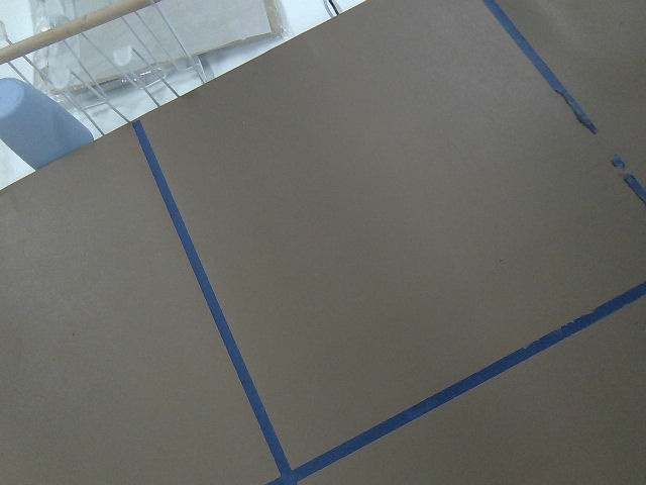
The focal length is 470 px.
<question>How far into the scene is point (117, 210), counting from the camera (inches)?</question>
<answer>19.4</answer>
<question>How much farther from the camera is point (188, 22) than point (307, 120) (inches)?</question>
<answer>5.3</answer>
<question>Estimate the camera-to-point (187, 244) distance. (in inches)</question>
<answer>18.6</answer>
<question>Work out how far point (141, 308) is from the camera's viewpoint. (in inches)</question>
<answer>18.1</answer>
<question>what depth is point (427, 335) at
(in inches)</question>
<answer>16.6</answer>
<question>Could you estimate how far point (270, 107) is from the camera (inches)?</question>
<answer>19.8</answer>
